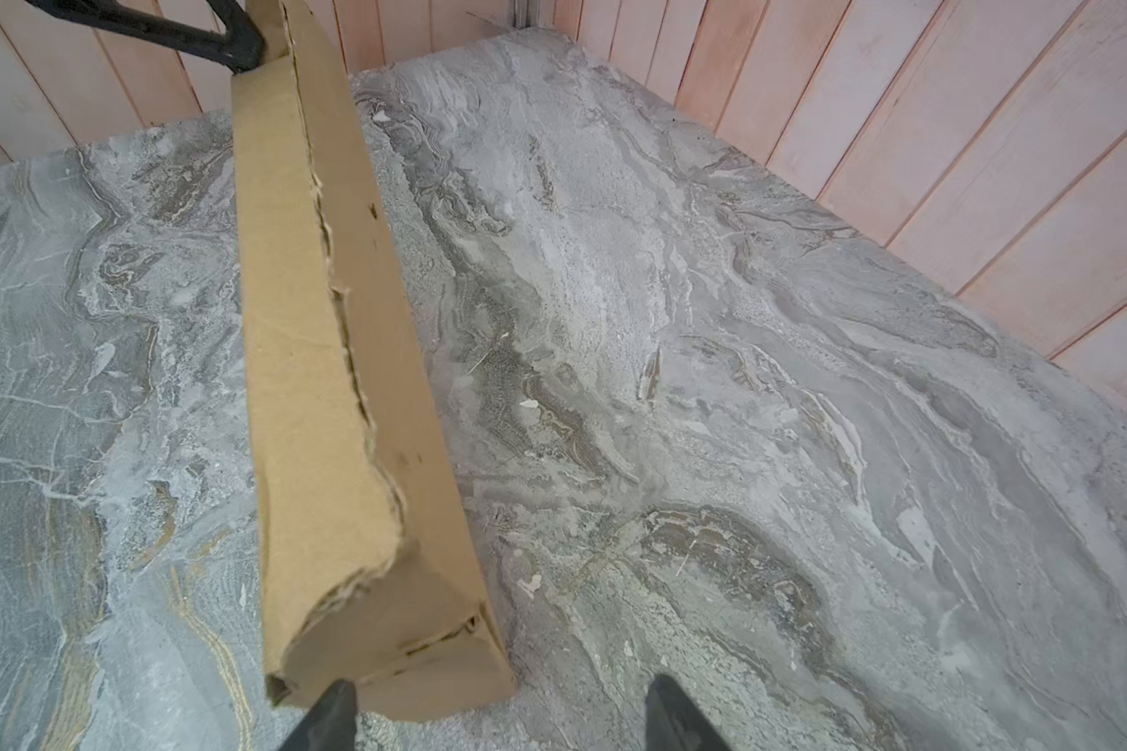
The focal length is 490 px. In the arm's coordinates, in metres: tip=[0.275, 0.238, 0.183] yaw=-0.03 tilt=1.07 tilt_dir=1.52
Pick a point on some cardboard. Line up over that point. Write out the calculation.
Cardboard: at (338, 559)
Where the gripper would land: (483, 749)
Gap right in the picture ≈ -0.036 m
Gap up in the picture ≈ 0.029 m
Picture right, in the arm's axes = (cos(yaw), sin(yaw)) = (cos(-0.03), sin(-0.03)) = (1.000, -0.030)
Picture up, in the arm's axes = (-sin(yaw), cos(yaw)) = (0.030, 1.000)
Move = gap right · picture right + gap up · picture up = -0.036 · (1.000, -0.030) + 0.029 · (0.030, 1.000) = (-0.035, 0.030) m
Goal = tip + move = (0.275, 0.238) + (-0.035, 0.030) = (0.240, 0.268) m
Distance to move = √((-0.035)² + 0.030²) = 0.046 m
Lined up before moving (within 0.02 m)? 0.046 ≥ 0.02, so no
